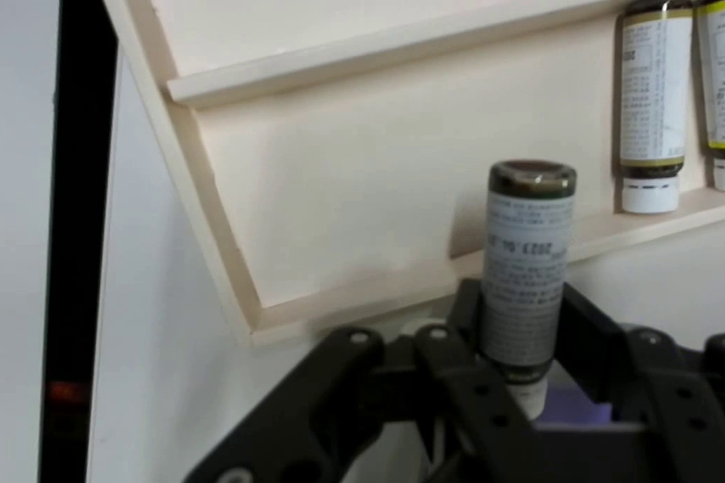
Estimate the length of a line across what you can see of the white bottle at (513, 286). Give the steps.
Actual size ~ 2.3 cm
Opposite edges: (481, 283), (562, 292)
Apparent size = sqrt((562 - 481)**2 + (292 - 283)**2) = 81 px
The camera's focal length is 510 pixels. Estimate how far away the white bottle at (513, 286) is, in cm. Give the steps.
Depth = focal length * actual size / apparent size = 510 * 2.3 / 81 = 14.5 cm
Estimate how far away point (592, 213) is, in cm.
22.3
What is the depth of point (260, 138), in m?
0.193
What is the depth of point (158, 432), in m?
0.219
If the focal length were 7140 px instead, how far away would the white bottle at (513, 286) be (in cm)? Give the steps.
Depth = focal length * actual size / apparent size = 7140 * 2.3 / 81 = 202.7 cm
